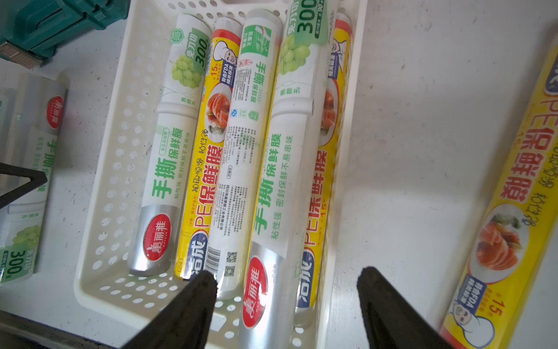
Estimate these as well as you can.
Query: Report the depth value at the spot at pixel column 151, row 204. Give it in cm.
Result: 23.3cm.
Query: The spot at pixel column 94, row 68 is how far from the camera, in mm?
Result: 337mm.
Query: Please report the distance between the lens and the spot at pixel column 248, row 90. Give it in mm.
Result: 218mm.
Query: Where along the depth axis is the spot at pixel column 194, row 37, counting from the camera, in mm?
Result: 245mm.
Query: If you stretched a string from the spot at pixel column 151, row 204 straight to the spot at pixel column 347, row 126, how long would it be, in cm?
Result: 23.2cm.
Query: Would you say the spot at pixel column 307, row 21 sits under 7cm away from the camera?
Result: No.
